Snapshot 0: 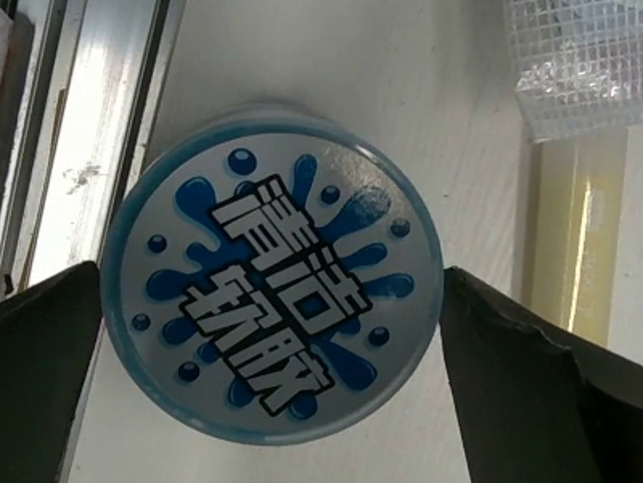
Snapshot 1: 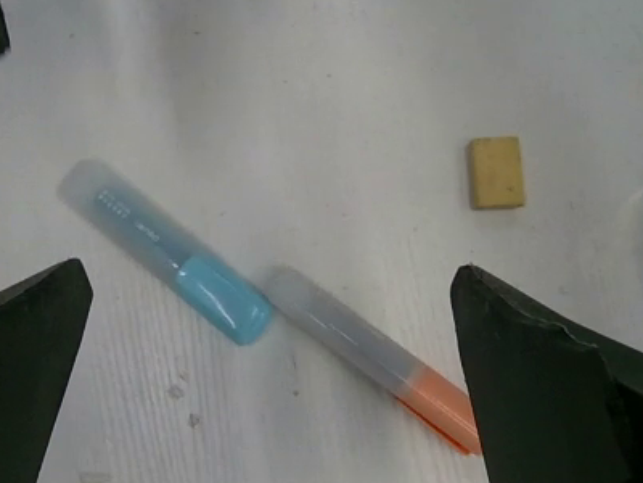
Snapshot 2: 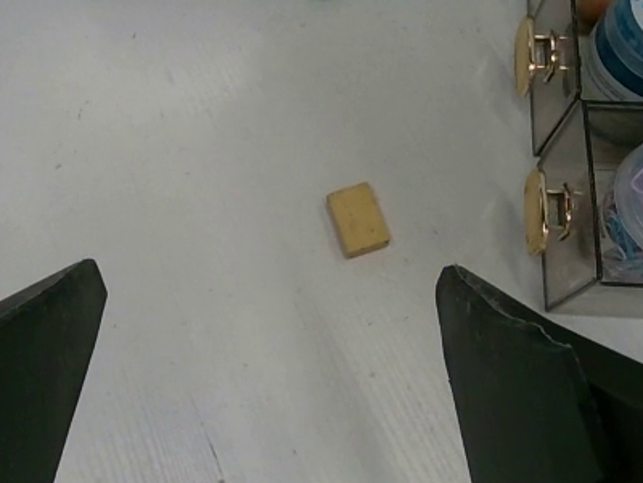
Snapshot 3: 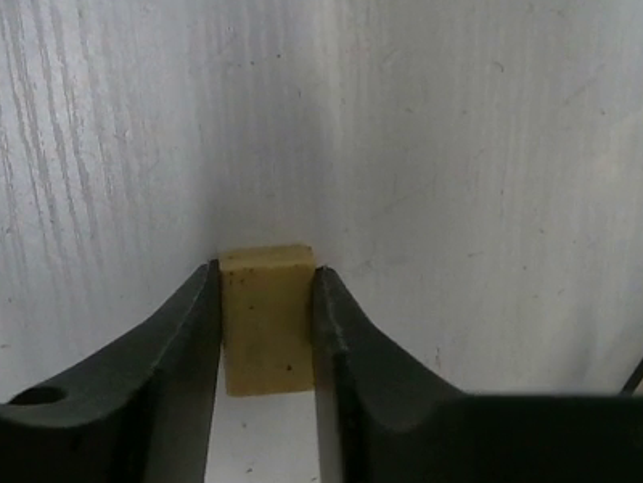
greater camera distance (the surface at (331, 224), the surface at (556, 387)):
The surface at (556, 387)
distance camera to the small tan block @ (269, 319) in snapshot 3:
14 cm
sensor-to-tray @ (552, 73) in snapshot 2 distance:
30 cm
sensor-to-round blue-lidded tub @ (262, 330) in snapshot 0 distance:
13 cm
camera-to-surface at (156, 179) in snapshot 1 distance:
30 cm
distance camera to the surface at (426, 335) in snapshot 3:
16 cm
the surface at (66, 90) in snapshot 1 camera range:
31 cm
